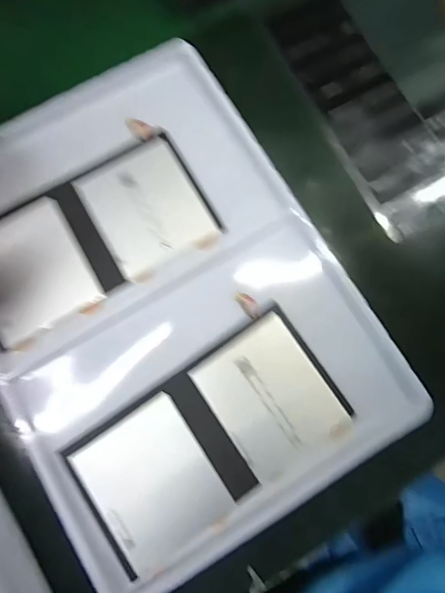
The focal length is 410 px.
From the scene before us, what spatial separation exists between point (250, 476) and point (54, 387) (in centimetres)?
14.1

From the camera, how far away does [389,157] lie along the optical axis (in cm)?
34.4

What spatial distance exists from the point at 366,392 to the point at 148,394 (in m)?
0.15

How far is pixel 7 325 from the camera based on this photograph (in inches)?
10.95

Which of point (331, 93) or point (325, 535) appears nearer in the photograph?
point (325, 535)

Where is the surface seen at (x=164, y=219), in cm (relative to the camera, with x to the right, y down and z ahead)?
(-4.2, -5.6, 29.5)

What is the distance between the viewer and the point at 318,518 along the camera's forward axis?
0.30m

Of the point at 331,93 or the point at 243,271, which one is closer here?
the point at 243,271

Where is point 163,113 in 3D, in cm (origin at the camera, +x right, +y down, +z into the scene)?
(-4.5, -14.0, 30.6)

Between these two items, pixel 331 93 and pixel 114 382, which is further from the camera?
pixel 331 93

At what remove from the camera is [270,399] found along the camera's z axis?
0.28 meters

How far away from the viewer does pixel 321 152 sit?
1.117 feet

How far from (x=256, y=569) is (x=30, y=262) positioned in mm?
263

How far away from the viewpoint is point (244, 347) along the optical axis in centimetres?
29.0

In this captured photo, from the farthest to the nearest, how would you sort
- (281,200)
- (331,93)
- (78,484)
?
(331,93)
(281,200)
(78,484)

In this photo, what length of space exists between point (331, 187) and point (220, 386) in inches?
7.37

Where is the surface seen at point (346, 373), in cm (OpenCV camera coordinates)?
(8.5, 5.2, 29.2)

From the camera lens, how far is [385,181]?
1.119 feet

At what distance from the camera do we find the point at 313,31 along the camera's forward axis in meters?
0.35

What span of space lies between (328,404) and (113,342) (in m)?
0.15

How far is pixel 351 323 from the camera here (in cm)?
29.3

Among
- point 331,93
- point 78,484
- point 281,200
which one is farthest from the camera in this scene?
point 331,93

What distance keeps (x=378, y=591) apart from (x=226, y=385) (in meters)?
0.17
